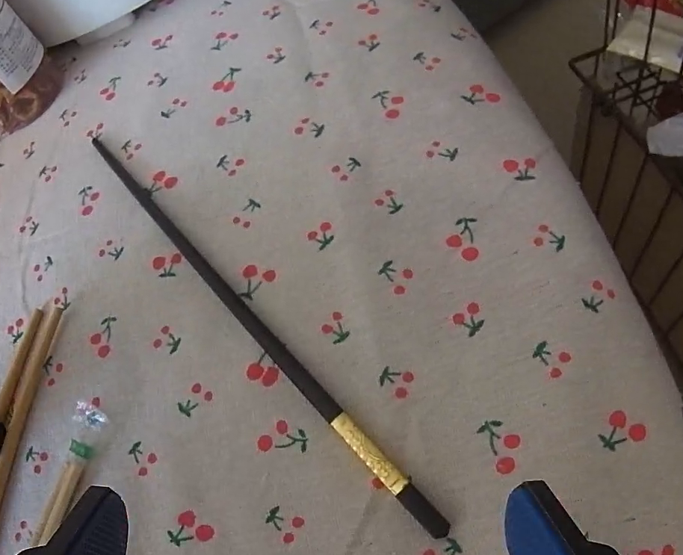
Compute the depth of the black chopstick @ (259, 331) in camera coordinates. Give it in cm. 19.9 centimeters
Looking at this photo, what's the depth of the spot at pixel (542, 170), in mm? 212 millimeters
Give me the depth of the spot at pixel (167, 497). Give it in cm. 18.1 centimeters
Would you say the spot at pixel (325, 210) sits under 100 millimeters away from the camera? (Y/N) N
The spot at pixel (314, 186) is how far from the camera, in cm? 22.9 centimeters
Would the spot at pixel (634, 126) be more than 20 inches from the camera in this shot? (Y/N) N
